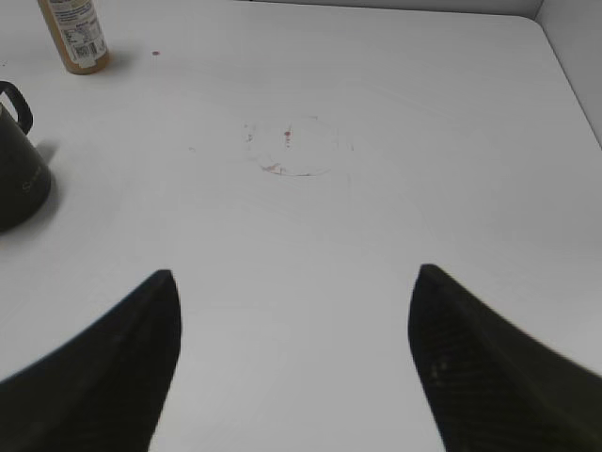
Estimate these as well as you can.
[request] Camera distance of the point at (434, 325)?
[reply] Roughly 10.5 centimetres.
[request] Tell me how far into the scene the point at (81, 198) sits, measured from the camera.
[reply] Roughly 40.7 centimetres.
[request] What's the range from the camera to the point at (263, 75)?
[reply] Roughly 52.9 centimetres.
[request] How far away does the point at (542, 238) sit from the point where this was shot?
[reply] Roughly 39.2 centimetres.
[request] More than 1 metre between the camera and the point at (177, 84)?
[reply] Nope.
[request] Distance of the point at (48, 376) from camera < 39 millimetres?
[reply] Nope.
